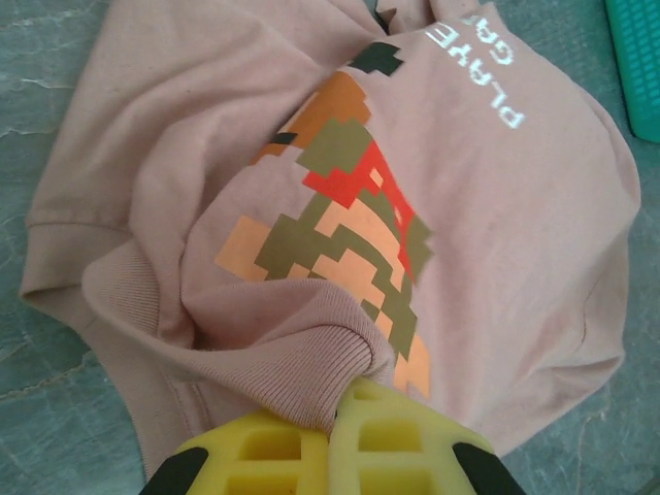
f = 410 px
Input: If you measured from the camera, would the spot at (x=254, y=373) or the t-shirt at pixel (x=516, y=237) be closer?
Output: Going with the spot at (x=254, y=373).
Input: Which is farther away in this picture, the spot at (x=24, y=140) or the spot at (x=505, y=296)?
Output: Probably the spot at (x=505, y=296).
Input: whether the spot at (x=517, y=57) is farther from the viewer than the spot at (x=352, y=276)
(yes/no)
Output: yes
